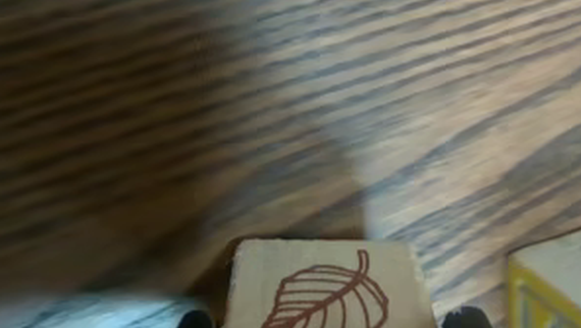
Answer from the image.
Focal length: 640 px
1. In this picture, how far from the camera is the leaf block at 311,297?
The camera is 9.4cm from the leaf block at 311,297.
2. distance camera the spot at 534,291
I'd say 12.2cm.
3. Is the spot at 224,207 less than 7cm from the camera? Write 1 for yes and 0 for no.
0
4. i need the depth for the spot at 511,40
About 11.3cm from the camera.
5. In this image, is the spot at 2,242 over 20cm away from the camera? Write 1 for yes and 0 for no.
0
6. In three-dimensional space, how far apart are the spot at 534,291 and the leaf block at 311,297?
Around 5.2cm, point to point.
